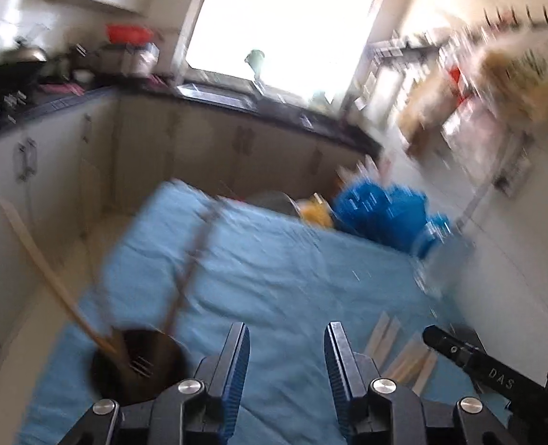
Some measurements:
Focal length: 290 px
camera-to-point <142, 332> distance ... 19 cm
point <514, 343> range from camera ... 45 cm
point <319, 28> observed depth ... 168 cm
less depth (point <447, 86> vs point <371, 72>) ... point <447, 86>
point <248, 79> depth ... 186 cm
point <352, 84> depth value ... 174 cm
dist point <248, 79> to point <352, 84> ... 70 cm
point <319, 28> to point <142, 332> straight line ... 210 cm
